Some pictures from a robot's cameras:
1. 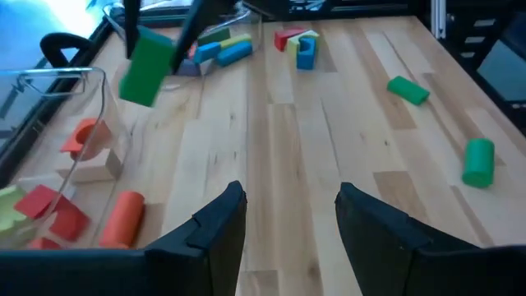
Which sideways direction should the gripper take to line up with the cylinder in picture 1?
left

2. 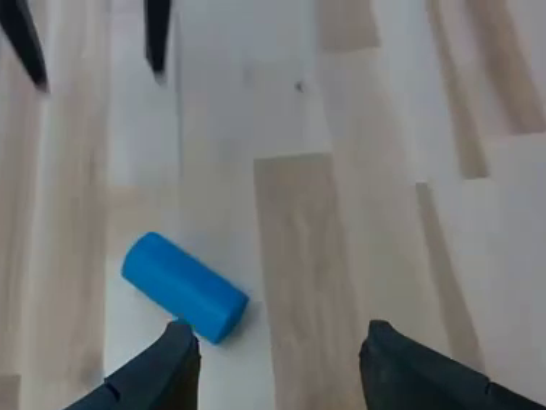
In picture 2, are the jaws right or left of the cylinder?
right

